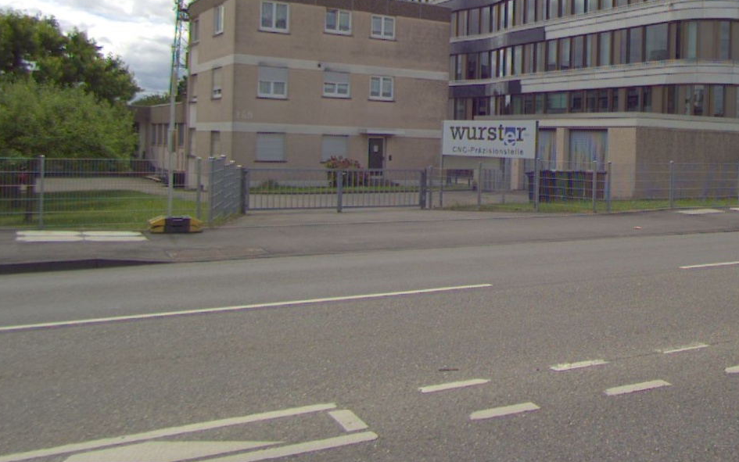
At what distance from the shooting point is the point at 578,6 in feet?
156

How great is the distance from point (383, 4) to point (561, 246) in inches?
1122

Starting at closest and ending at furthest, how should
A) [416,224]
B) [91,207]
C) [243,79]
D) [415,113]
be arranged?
[416,224] → [91,207] → [243,79] → [415,113]

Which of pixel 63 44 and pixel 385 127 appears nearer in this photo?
pixel 63 44

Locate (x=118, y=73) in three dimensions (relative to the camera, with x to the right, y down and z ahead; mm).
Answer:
(-8988, -5560, 29448)

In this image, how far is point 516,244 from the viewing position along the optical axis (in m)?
11.7

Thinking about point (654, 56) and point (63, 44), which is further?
point (654, 56)

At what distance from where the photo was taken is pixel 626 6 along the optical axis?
43.3m

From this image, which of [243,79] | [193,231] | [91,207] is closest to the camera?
[193,231]

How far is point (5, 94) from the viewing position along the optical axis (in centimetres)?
1864

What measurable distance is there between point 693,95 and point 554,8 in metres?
13.2

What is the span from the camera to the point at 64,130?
16513 mm

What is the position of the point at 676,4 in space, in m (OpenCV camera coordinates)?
(17.01, -12.08, 40.03)

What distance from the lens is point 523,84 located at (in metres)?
53.2

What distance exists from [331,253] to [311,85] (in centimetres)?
2674

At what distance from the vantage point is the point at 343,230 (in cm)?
1308

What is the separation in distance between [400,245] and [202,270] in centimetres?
321

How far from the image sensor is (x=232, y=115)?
3545 centimetres

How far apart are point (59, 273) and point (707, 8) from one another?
38664 millimetres

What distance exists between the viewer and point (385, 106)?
38563 mm

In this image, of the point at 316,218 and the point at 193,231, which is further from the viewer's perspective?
the point at 316,218

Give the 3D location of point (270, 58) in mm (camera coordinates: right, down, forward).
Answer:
(-4459, -7627, 35846)

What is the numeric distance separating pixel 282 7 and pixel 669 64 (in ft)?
70.0
